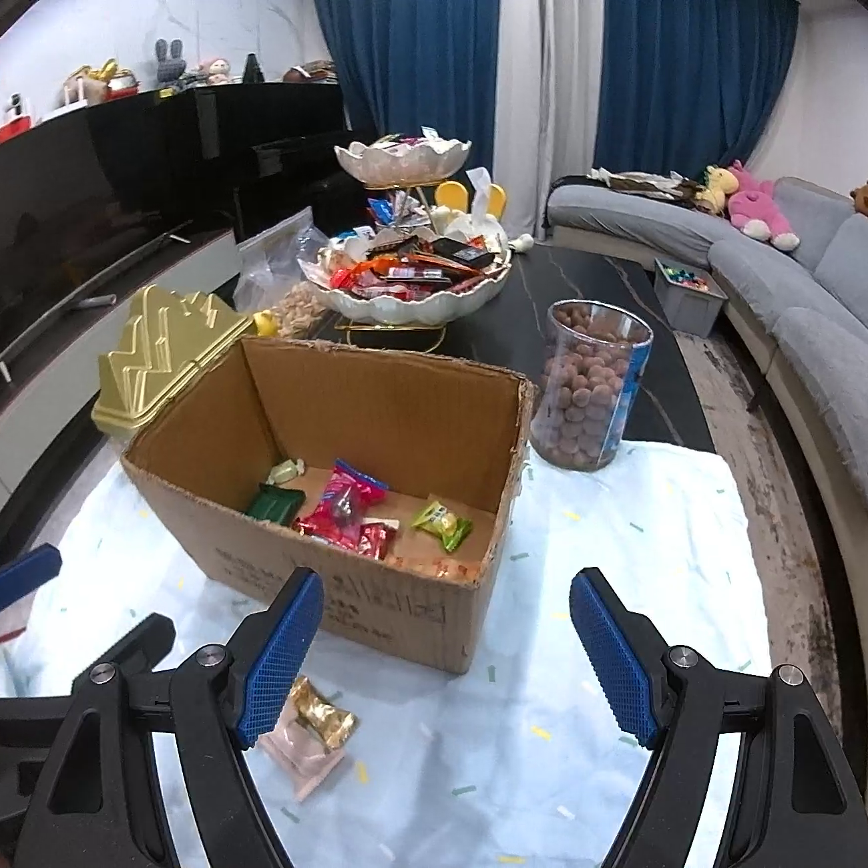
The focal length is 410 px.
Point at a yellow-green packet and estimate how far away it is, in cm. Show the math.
Pixel: (435, 519)
Opposite edges: (423, 509), (463, 540)
Span in the image = sqrt((463 - 423)^2 + (540 - 509)^2) = 51 px
Real span ≈ 4.1 cm
Distance = focal length * real span / span in the image = 410 * 4.1 / 51 = 33.0 cm
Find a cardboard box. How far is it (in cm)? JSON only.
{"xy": [439, 426], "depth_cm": 29.7}
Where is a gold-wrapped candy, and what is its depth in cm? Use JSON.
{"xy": [327, 722], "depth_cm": 23.0}
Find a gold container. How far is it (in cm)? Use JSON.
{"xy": [175, 336], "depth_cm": 34.0}
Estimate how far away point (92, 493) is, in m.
0.37
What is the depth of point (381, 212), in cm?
80.0
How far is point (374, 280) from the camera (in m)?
0.49
